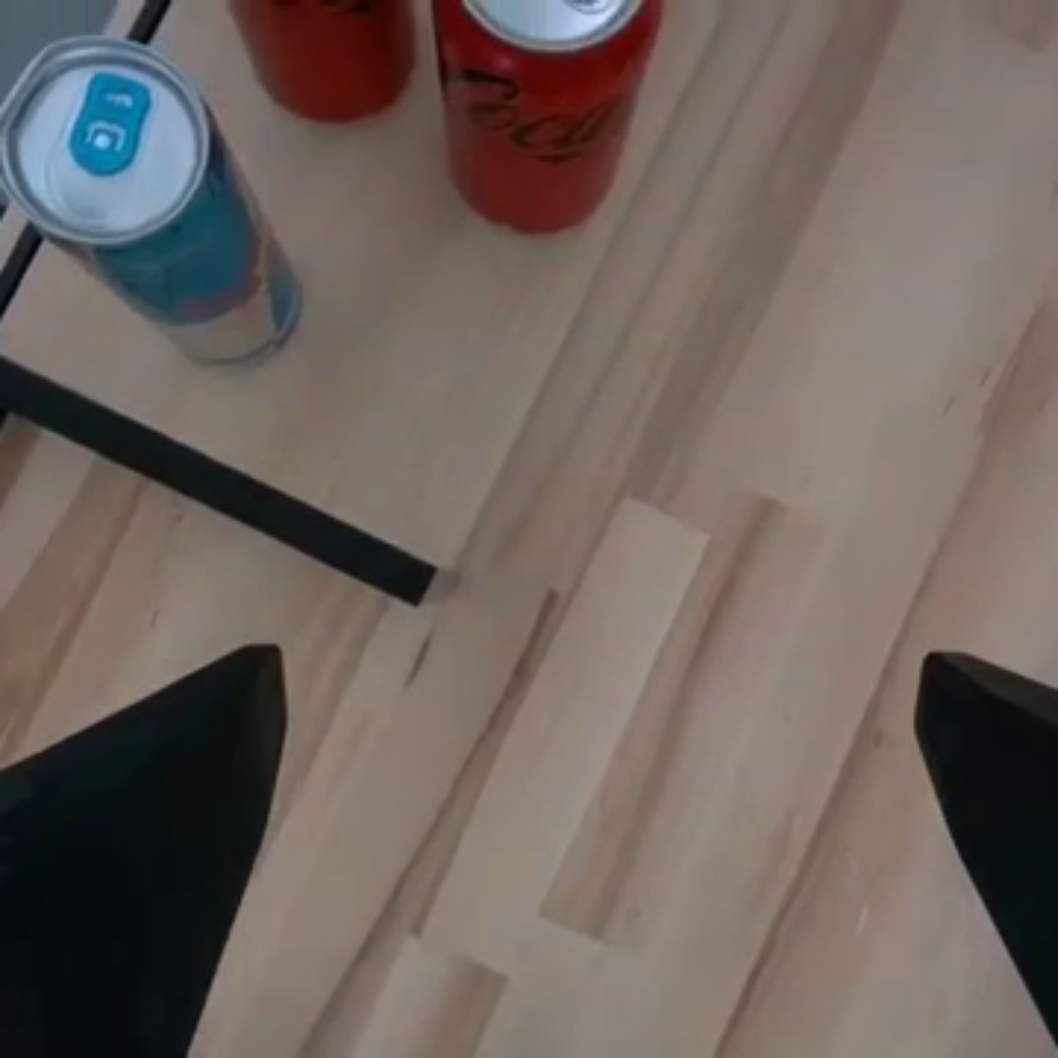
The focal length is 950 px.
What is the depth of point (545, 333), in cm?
36.8
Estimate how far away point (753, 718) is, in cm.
40.9
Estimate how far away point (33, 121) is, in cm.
22.9
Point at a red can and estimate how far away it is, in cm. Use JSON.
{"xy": [539, 57], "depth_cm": 25.0}
